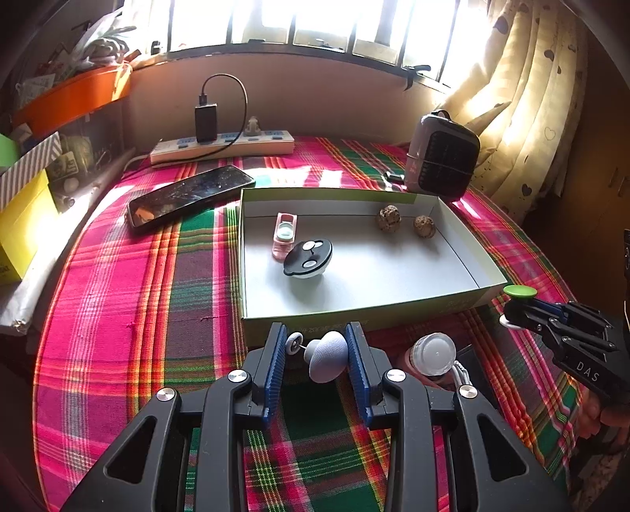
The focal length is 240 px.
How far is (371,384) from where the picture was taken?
7.2 centimetres

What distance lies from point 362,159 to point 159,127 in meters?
0.466

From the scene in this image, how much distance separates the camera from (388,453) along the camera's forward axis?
0.367ft

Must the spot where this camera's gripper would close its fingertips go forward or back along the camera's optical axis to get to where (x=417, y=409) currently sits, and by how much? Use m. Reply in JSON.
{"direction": "back", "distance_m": 0.072}

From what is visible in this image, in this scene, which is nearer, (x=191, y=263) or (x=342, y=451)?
(x=342, y=451)

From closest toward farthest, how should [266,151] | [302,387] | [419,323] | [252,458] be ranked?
[252,458]
[302,387]
[419,323]
[266,151]

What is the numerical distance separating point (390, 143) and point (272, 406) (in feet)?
2.182

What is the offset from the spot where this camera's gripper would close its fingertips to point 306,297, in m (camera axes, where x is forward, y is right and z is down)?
(0.055, -0.006, -0.012)

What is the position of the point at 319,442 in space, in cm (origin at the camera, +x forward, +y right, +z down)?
(11.6, 0.3, 10.2)

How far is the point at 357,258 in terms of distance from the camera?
225mm

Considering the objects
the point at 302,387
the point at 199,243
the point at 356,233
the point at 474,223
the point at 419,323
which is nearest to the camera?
the point at 302,387

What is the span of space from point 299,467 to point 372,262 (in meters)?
0.181

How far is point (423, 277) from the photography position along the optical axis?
0.726 feet

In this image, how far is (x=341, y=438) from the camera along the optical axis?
0.389 feet

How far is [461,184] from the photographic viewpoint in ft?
1.044

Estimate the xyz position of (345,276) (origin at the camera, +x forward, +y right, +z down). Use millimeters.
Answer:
(207, 27, 8)

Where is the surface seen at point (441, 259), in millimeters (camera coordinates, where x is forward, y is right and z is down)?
(244, 141, -9)

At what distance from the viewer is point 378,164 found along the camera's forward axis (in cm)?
42.5

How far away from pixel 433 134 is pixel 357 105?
306 millimetres

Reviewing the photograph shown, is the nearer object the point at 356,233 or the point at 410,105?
the point at 356,233

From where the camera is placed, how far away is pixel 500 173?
588 millimetres

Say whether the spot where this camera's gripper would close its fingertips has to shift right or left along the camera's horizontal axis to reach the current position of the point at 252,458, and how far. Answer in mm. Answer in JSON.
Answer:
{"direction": "left", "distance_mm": 35}

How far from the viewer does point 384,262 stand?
8.94 inches

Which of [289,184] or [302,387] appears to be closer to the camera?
[302,387]

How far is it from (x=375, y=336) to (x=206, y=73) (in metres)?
0.577

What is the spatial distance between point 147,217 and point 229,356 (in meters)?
0.182

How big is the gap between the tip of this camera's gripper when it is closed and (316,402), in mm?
49
